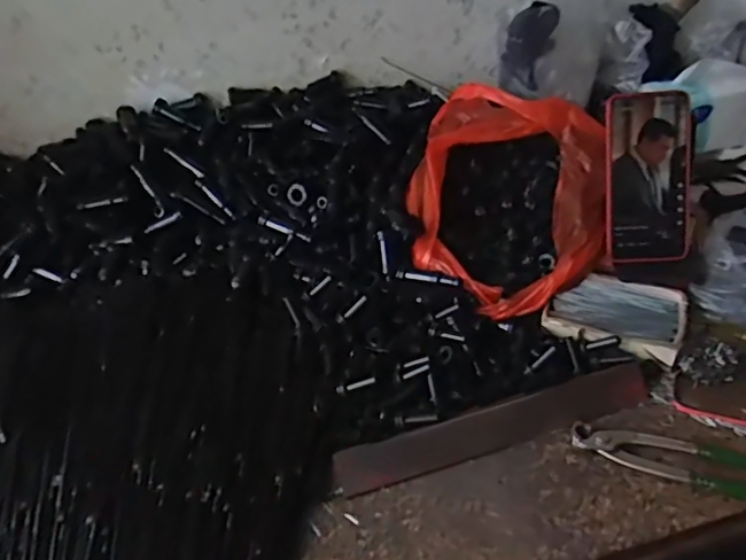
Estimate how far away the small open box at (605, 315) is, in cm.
64.1
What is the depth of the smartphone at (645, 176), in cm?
63.6
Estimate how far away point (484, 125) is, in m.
0.618
